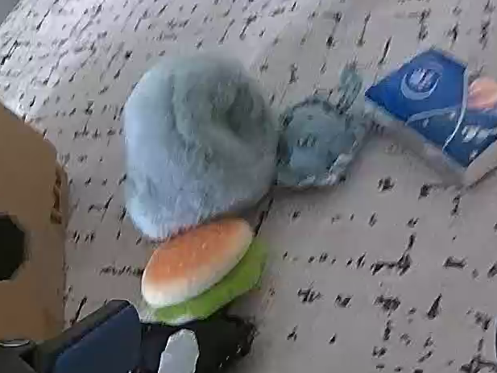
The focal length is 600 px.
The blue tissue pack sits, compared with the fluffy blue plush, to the right in the photo.
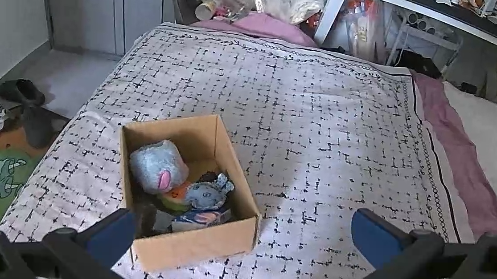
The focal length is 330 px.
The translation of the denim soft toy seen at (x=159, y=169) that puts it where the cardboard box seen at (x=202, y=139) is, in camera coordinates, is 46mm right, 39mm up and 100mm forward.
